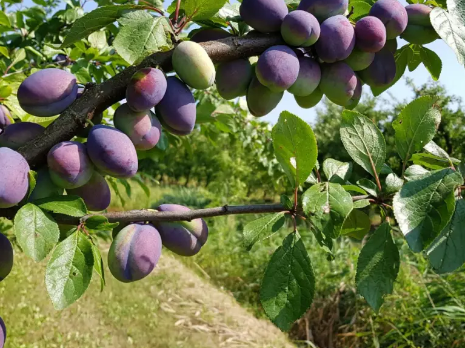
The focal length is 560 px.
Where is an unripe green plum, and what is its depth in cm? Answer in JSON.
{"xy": [193, 65], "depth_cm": 38.6}
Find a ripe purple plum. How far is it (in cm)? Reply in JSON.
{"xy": [177, 108], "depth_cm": 41.4}
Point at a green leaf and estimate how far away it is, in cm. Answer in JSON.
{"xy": [287, 282], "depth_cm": 40.2}
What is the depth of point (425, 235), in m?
0.344
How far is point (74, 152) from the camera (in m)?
0.382
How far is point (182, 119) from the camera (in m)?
0.418
